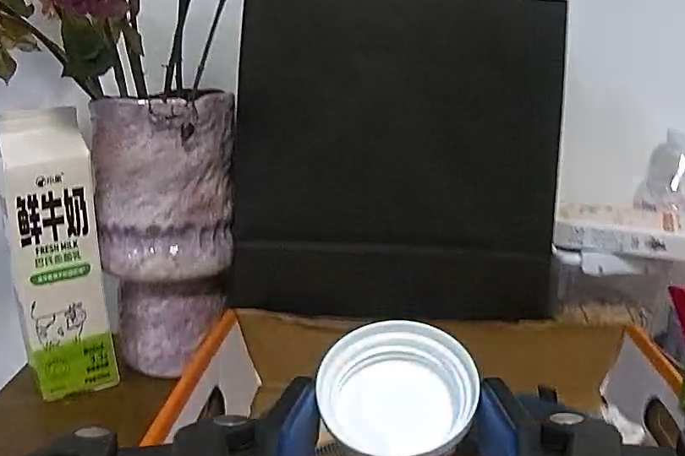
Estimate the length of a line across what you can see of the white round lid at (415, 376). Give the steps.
Actual size ~ 3.5 cm
Edge pixels: (340, 444), (456, 340)
Apparent size = sqrt((456 - 340)**2 + (444 - 340)**2) = 156 px
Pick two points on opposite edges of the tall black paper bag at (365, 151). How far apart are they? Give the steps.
Actual size ~ 25.1 cm
Edge pixels: (234, 145), (558, 162)
Apparent size = sqrt((558 - 234)**2 + (162 - 145)**2) = 324 px
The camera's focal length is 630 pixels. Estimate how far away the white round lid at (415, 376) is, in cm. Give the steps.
Depth = focal length * actual size / apparent size = 630 * 3.5 / 156 = 14.1 cm
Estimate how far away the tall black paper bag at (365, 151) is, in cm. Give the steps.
Depth = focal length * actual size / apparent size = 630 * 25.1 / 324 = 48.8 cm
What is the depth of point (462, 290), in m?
0.500
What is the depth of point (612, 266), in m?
0.497
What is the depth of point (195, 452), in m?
0.090
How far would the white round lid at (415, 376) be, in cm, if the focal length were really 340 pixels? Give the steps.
Depth = focal length * actual size / apparent size = 340 * 3.5 / 156 = 7.6 cm
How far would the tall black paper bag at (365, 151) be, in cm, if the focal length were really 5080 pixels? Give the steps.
Depth = focal length * actual size / apparent size = 5080 * 25.1 / 324 = 393.5 cm
